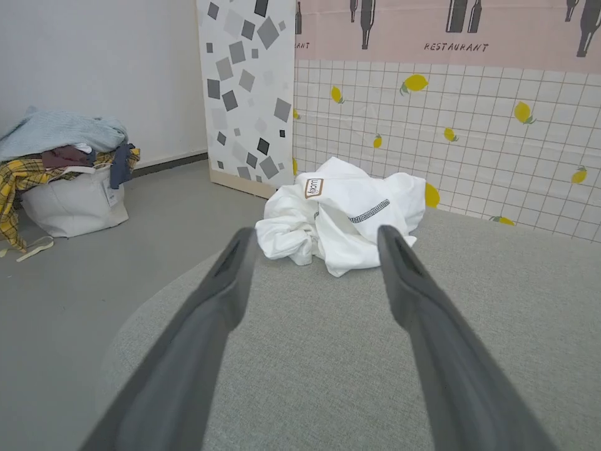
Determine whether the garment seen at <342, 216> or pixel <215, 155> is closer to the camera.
garment seen at <342, 216>

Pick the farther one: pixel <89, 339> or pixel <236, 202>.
pixel <236, 202>

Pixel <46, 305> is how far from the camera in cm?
84.8

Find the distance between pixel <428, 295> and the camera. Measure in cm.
7.8

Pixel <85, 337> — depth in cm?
76.0

